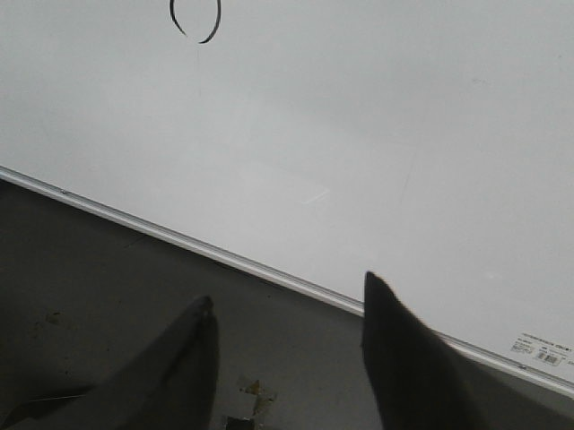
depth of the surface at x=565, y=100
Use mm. Approx. 323 mm.
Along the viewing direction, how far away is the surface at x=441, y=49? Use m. Approx. 0.331 m.
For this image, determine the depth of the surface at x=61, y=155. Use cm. Approx. 49.3 cm.
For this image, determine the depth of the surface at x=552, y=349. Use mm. Approx. 428 mm.
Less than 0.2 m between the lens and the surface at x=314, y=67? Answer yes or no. No.
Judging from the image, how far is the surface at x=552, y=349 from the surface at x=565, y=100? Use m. Approx. 0.245 m.
